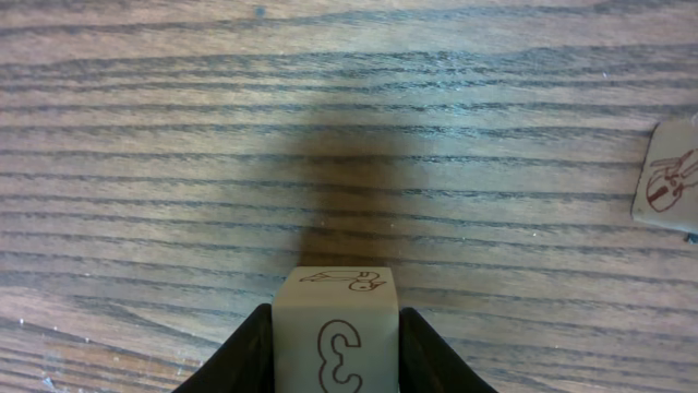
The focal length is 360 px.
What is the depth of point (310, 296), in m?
0.083
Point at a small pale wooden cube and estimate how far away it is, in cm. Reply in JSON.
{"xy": [335, 312], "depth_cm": 8.0}
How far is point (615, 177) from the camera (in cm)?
10.6
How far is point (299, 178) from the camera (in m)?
0.112
